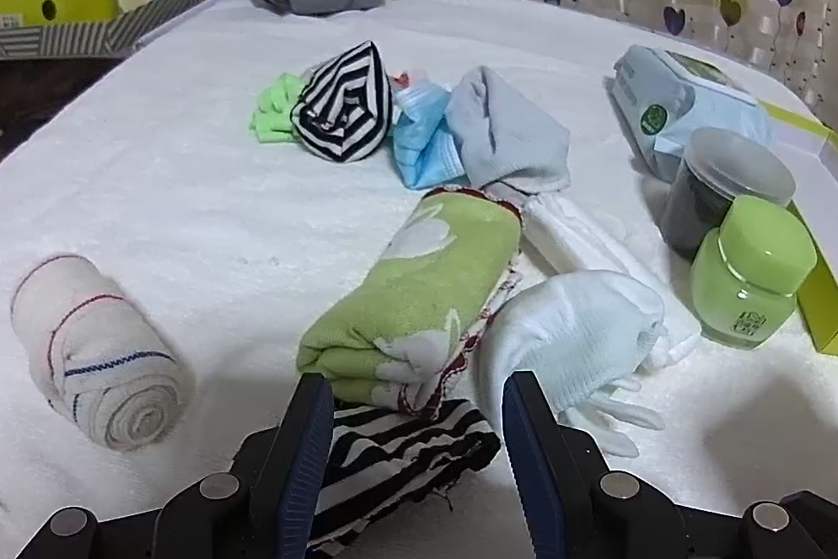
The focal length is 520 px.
1. In the camera image, which one lacks the other on its right side: the pale blue sock at [509, 134] or the striped ball at [343, 101]? Format: JSON
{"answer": "the pale blue sock"}
2. Sliding a ruler held flat across the picture from its bottom edge upward, which of the rolled cream bandage at [104, 353] or the blue mask at [419, 147] does the ruler reach first? Format: JSON
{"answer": "the rolled cream bandage"}
3. If a hand at the photo's centre retreats from the rolled cream bandage at [104, 353], does it go left or right? Format: JSON
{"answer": "right"}
4. Suppose the striped ball at [343, 101] is to be moved into the pale blue sock at [509, 134]'s column of the photo. Is the needed shift toward the left? Format: JSON
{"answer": "no"}
